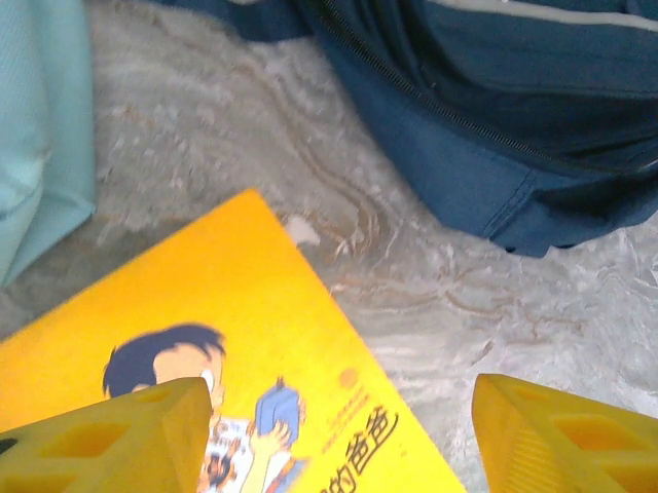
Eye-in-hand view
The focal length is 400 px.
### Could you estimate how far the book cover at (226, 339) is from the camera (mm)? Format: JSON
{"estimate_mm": 180}

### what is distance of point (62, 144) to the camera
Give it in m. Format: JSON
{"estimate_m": 0.152}

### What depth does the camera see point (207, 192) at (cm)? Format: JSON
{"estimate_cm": 19.8}

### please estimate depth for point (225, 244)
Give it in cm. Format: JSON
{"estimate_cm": 18.4}

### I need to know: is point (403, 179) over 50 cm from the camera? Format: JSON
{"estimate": false}

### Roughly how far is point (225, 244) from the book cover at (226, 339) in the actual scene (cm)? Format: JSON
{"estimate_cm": 4.3}

